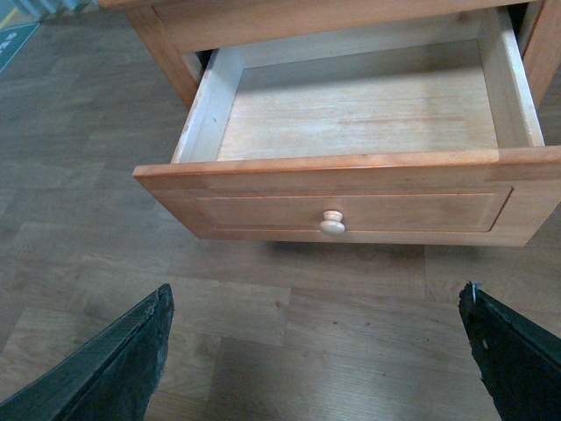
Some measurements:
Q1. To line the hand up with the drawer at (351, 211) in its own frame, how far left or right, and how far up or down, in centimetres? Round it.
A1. To center the drawer at (351, 211) on the tool axis, the gripper moves 6 centimetres to the right and 9 centimetres down.

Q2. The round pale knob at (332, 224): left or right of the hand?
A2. I'd say right.

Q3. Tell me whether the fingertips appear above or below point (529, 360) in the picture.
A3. The fingertips appear above point (529, 360) in the picture.

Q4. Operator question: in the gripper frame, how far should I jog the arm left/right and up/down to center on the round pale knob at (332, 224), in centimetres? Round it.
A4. It's 4 centimetres to the right and 10 centimetres down in the gripper's frame.

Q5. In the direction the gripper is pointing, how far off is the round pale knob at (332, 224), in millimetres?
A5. Estimated 202 millimetres.

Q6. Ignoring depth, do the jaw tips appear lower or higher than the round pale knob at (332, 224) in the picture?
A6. The jaw tips are lower in the picture.

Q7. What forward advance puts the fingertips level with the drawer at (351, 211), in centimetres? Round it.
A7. Roughly 21 centimetres.

